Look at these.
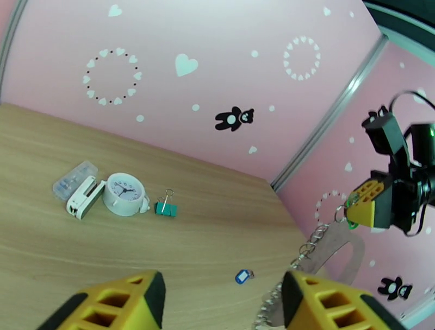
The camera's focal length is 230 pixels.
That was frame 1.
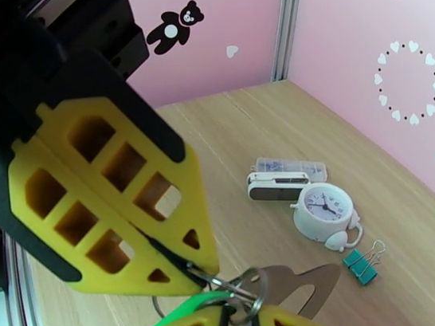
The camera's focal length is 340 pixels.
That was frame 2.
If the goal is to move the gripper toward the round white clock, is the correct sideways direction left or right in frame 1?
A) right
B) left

B) left

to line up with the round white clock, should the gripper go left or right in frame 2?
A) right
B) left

A) right

